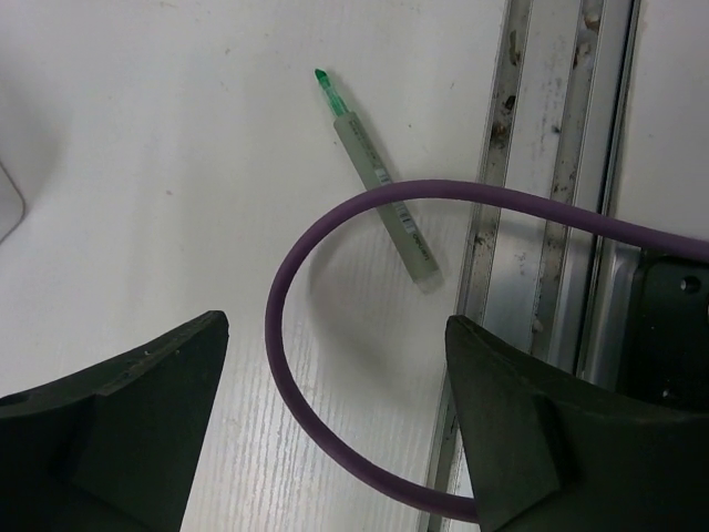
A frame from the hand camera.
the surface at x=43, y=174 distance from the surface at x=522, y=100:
23 cm
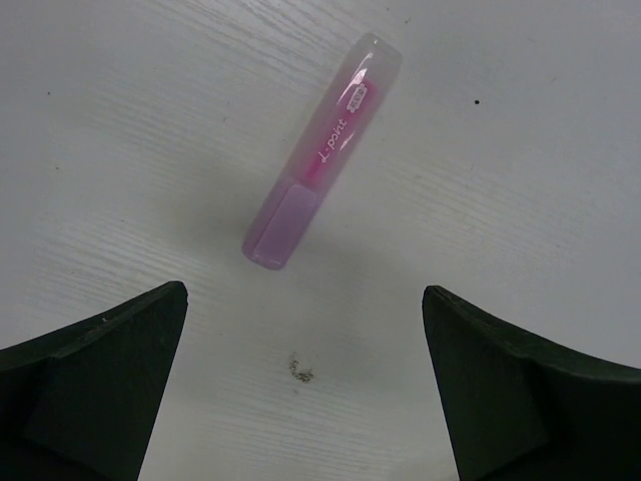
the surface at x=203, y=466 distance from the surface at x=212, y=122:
20 cm
